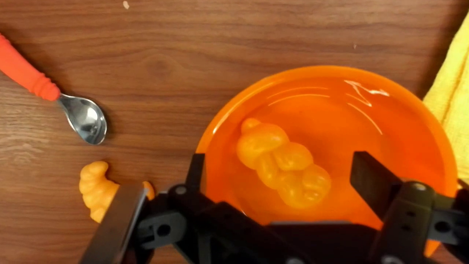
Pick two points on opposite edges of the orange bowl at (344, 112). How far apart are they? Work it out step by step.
Physical size ≈ 15.0 cm
Edges: (200, 141), (451, 151)
Size in the image = √((451 − 200)² + (151 − 141)²) = 251 px
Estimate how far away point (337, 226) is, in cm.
9.6
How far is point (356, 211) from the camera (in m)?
0.215
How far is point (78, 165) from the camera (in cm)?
24.1
